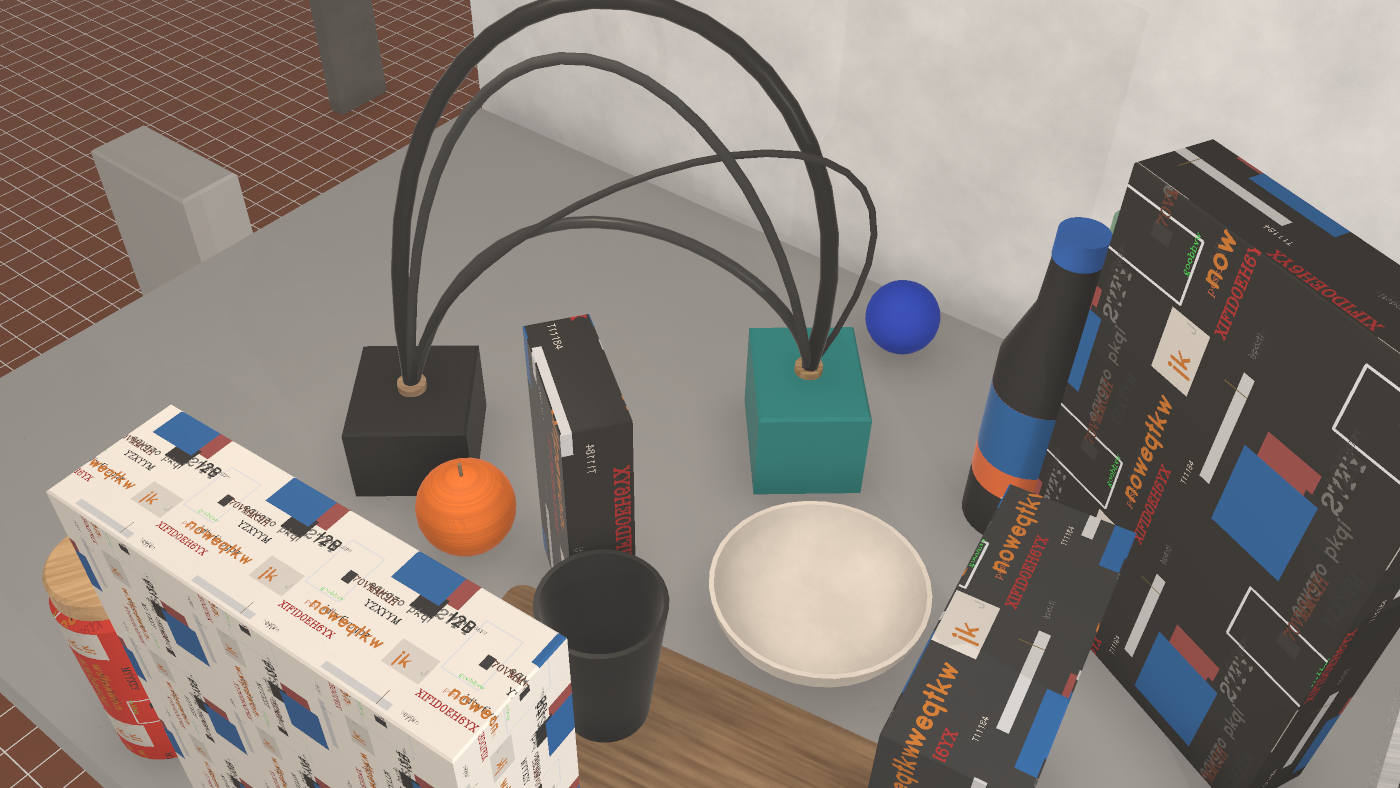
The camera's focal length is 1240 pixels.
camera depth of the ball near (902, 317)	924 millimetres.
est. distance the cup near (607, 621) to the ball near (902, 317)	345 millimetres.
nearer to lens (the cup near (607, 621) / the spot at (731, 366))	The cup near (607, 621).
